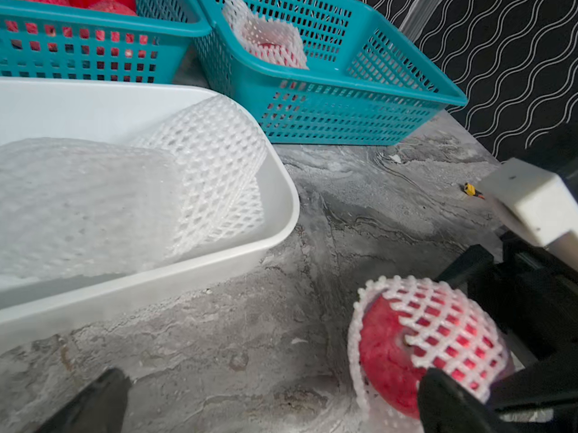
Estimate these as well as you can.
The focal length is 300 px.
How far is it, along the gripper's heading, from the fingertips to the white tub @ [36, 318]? 4.1 cm
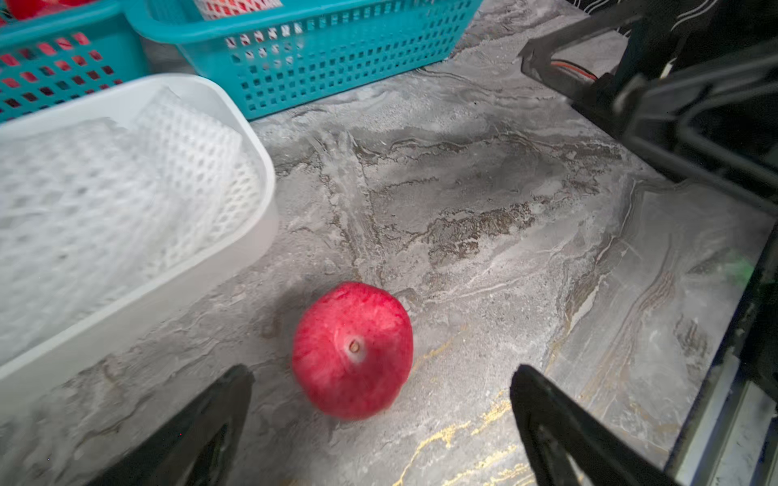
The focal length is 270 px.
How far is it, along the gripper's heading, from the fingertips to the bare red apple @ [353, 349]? 3.9 cm
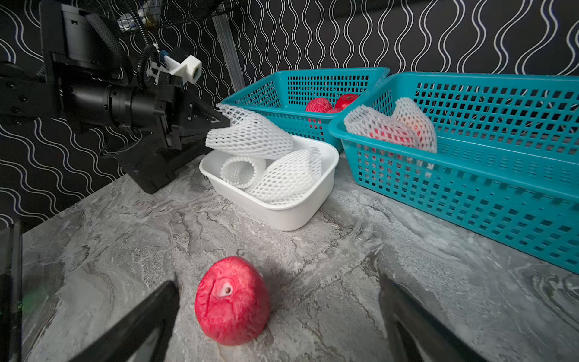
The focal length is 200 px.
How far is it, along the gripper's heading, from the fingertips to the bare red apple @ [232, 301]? 5.6 cm
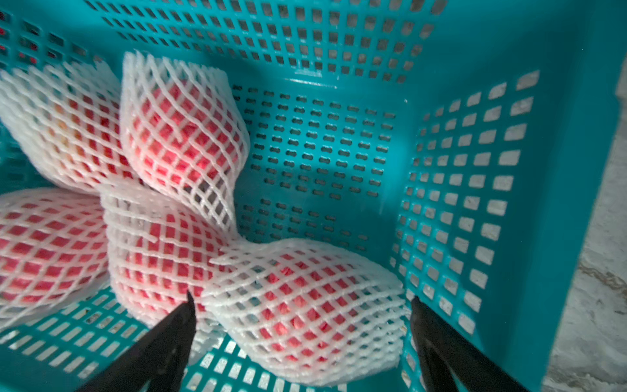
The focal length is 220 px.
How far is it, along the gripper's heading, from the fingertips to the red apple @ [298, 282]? 2.9 cm
